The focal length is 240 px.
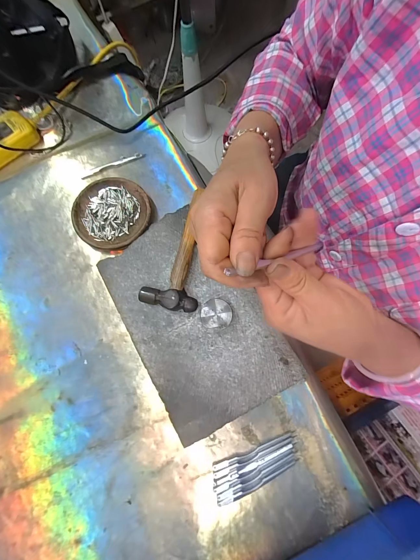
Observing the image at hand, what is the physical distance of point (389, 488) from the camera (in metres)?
0.509

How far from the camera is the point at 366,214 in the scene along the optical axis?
22.0 centimetres

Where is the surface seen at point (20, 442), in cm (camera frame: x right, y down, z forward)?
(-23.7, 20.4, 29.8)

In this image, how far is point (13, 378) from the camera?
317mm

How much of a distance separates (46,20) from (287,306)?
593 millimetres

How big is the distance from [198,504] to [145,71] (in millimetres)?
1338

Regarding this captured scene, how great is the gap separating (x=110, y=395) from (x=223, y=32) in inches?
60.89

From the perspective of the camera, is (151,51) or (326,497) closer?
(326,497)

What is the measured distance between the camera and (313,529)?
0.276 metres

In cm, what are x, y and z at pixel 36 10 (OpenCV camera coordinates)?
(-28.1, -43.7, 38.6)

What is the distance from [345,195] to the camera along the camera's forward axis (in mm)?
229

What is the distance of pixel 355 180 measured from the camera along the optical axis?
0.702ft

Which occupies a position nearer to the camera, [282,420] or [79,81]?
[282,420]

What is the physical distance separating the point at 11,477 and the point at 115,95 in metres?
0.593

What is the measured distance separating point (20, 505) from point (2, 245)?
1.117ft

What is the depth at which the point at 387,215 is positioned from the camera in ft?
0.665

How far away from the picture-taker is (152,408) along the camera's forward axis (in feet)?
1.007

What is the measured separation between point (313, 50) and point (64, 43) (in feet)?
1.442

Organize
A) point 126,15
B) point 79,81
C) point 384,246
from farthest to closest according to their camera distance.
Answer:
point 126,15 → point 79,81 → point 384,246

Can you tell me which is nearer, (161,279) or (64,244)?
(161,279)

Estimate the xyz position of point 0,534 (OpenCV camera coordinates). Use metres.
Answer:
(-0.243, 0.296, 0.276)

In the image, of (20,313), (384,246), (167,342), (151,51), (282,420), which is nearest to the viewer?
(384,246)

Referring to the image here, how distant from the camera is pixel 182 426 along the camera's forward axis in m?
0.249
